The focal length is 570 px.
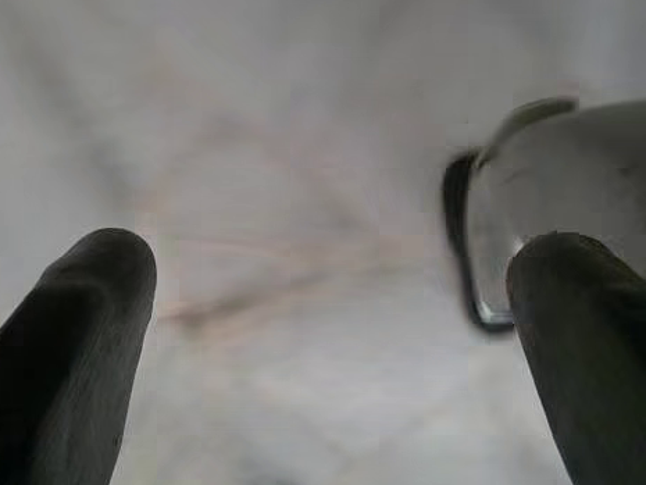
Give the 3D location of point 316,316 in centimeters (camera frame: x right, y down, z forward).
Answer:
(-0.8, 7.9, 60.8)

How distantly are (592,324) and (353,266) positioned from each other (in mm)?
519

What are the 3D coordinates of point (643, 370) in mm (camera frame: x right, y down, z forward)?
(37, 15, 66)

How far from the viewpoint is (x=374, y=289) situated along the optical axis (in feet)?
1.961

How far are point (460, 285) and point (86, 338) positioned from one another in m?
0.549

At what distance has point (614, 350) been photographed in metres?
0.071

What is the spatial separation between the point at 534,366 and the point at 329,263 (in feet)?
1.642

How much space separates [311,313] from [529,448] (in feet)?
0.900

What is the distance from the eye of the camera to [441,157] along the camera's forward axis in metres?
0.570

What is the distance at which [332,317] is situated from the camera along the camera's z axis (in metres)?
0.607

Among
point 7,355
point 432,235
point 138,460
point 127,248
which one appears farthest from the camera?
point 138,460

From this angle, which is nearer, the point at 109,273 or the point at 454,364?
the point at 109,273

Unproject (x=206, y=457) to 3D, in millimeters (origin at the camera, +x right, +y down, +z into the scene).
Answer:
(-136, 251, 652)

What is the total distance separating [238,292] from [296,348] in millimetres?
88

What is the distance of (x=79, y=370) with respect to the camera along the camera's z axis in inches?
2.54

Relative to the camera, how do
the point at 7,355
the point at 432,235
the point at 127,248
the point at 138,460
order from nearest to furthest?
the point at 7,355 → the point at 127,248 → the point at 432,235 → the point at 138,460

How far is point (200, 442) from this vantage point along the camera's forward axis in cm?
64.9

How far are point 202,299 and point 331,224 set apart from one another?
166 mm

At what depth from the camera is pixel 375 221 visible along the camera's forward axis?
1.920ft

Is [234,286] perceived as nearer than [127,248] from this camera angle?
No

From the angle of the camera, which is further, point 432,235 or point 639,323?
point 432,235

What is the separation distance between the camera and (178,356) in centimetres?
63.2

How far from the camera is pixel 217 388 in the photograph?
63.4cm
